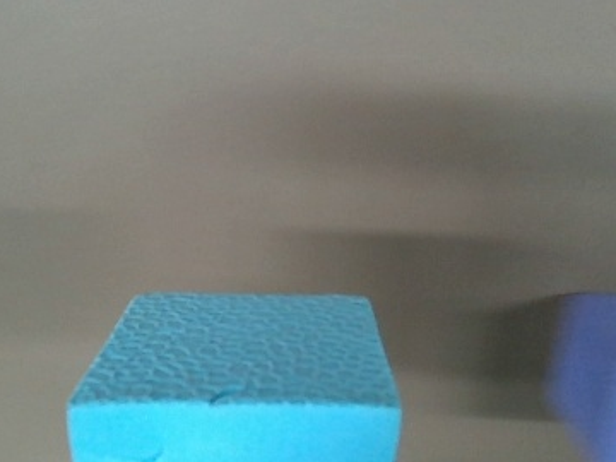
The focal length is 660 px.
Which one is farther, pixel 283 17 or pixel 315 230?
pixel 315 230

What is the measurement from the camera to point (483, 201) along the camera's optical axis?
0.997 ft

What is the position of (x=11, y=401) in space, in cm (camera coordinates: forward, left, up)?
(34.9, 15.8, -9.1)

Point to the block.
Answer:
(235, 406)

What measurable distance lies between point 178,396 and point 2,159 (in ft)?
0.765

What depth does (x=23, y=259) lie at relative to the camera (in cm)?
32.1

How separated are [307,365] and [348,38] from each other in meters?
0.188

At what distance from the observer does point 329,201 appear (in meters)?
0.306

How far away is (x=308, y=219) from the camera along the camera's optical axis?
309mm

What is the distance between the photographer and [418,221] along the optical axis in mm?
308

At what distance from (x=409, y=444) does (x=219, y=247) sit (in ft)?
0.476

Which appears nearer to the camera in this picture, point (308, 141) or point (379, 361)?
point (379, 361)

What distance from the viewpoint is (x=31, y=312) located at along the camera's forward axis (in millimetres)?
331

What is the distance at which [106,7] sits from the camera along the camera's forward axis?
0.922ft

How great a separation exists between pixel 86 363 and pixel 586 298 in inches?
9.81

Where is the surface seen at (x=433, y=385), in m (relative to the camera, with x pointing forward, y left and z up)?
(0.337, -0.063, -0.078)

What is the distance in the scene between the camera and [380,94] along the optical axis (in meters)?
0.289

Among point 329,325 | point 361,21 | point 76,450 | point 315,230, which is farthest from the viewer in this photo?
point 315,230
